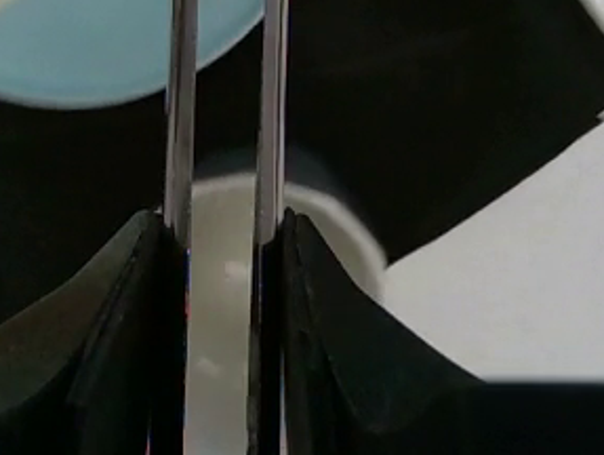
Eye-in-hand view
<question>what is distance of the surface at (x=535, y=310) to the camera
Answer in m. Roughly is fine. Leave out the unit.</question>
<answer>0.35</answer>
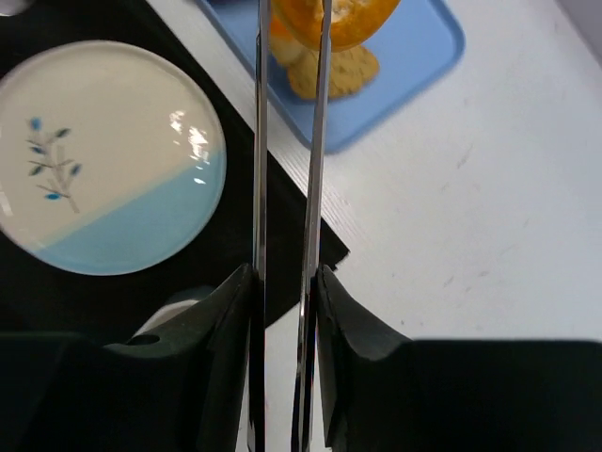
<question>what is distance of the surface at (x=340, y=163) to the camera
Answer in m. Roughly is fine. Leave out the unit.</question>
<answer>0.38</answer>
